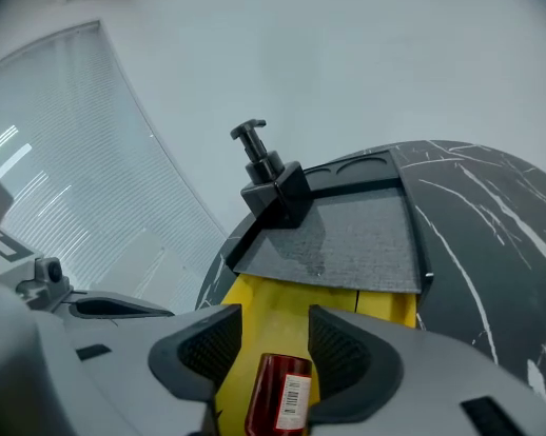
Seen from the camera, of the black pump dispenser @ [257, 155] and the grey mat @ [348, 238] the further one is the black pump dispenser.
Seen from the camera, of pixel [221, 93] and pixel [161, 136] the further one is pixel [161, 136].
Seen from the camera, of pixel [258, 94] and pixel [196, 255] the further one is pixel [196, 255].
